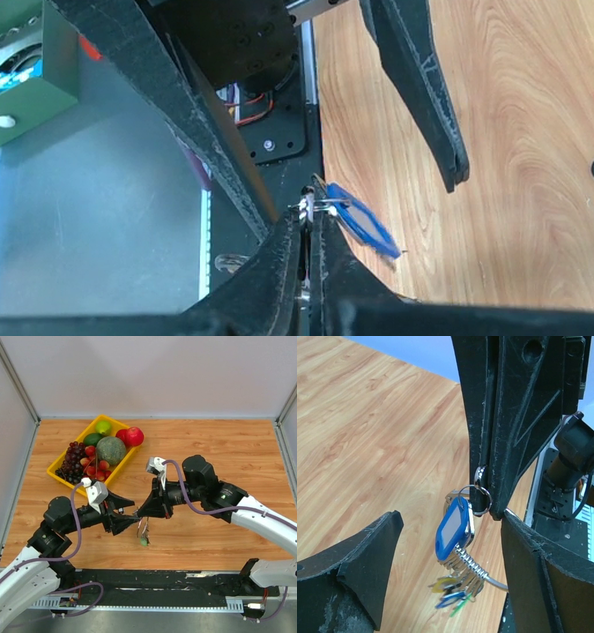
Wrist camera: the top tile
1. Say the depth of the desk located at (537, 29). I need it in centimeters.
40.8 cm, roughly.
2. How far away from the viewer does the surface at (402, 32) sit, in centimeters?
Roughly 14.1 cm from the viewpoint.
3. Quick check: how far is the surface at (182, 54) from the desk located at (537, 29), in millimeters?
About 363 mm apart.
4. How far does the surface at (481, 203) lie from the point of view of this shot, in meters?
That's 0.380 m.
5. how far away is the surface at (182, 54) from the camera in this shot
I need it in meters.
Roughly 0.144 m.
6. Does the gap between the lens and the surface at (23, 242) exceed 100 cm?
no
